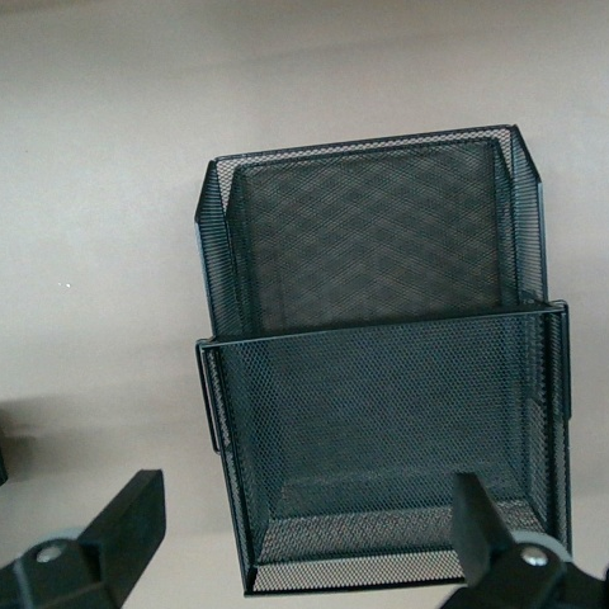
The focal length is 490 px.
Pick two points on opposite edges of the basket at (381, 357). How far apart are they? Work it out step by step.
Real span ≈ 26.0 cm
Opposite edges: (202, 384), (569, 344)
Span in the image = √((569 - 202)² + (384 - 344)²) = 369 px
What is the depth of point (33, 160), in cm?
46.8
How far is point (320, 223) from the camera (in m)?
0.465
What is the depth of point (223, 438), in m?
0.365
